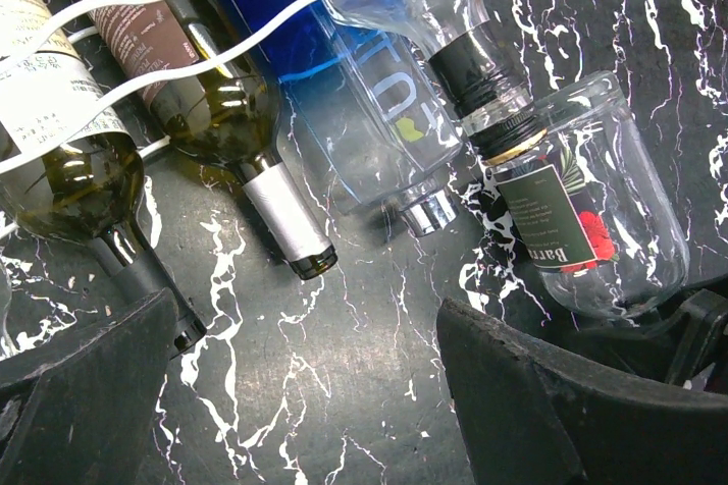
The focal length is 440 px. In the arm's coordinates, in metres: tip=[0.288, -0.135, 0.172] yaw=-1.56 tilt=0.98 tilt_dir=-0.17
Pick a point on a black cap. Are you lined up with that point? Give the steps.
Black cap: at (472, 65)
Going straight down, the gripper lands at: (247, 292)
Error right in the picture ≈ 0.071 m
Error up in the picture ≈ 0.092 m
Picture right, in the arm's axes = (cos(yaw), sin(yaw)) = (cos(-1.56), sin(-1.56)) = (0.011, -1.000)
Picture up, in the arm's axes = (-sin(yaw), cos(yaw)) = (1.000, 0.011)
Move = error right · picture right + error up · picture up = 0.071 · (0.011, -1.000) + 0.092 · (1.000, 0.011) = (0.093, -0.070) m
Goal = tip + move = (0.288, -0.135) + (0.093, -0.070) = (0.381, -0.205) m
Length of the move = √(0.093² + (-0.070)²) = 0.116 m
Lined up (within 0.02 m)? 0.116 ≥ 0.02, so no
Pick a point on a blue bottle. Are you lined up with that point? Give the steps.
Blue bottle: at (349, 70)
Going straight down, the gripper lands at: (247, 292)
Error right in the picture ≈ 0.046 m
Error up in the picture ≈ 0.125 m
Picture right, in the arm's axes = (cos(yaw), sin(yaw)) = (cos(-1.56), sin(-1.56)) = (0.011, -1.000)
Picture up, in the arm's axes = (-sin(yaw), cos(yaw)) = (1.000, 0.011)
Move = error right · picture right + error up · picture up = 0.046 · (0.011, -1.000) + 0.125 · (1.000, 0.011) = (0.126, -0.045) m
Goal = tip + move = (0.288, -0.135) + (0.126, -0.045) = (0.414, -0.180) m
Length of the move = √(0.126² + (-0.045)²) = 0.134 m
Lined up (within 0.02 m)? 0.134 ≥ 0.02, so no
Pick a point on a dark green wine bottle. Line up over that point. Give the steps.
Dark green wine bottle: at (70, 196)
Going straight down, the gripper lands at: (247, 292)
Error right in the picture ≈ -0.096 m
Error up in the picture ≈ 0.049 m
Picture right, in the arm's axes = (cos(yaw), sin(yaw)) = (cos(-1.56), sin(-1.56)) = (0.011, -1.000)
Picture up, in the arm's axes = (-sin(yaw), cos(yaw)) = (1.000, 0.011)
Move = error right · picture right + error up · picture up = -0.096 · (0.011, -1.000) + 0.049 · (1.000, 0.011) = (0.048, 0.097) m
Goal = tip + move = (0.288, -0.135) + (0.048, 0.097) = (0.336, -0.038) m
Length of the move = √(0.048² + 0.097²) = 0.108 m
Lined up before the move (within 0.02 m)? 0.108 ≥ 0.02, so no
